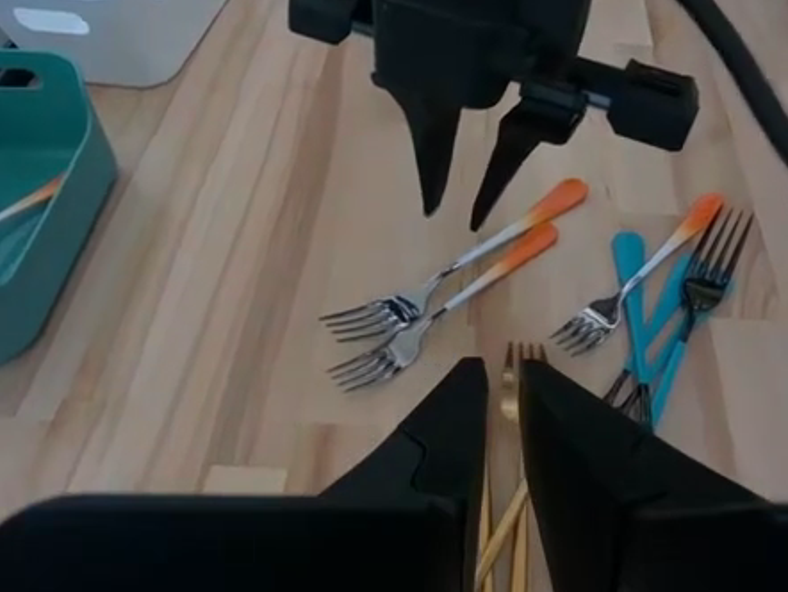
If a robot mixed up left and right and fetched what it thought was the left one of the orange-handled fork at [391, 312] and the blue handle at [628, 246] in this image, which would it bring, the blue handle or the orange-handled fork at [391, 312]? the blue handle
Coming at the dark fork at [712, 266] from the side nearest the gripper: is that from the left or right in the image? left
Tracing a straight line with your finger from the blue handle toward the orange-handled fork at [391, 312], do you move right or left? left
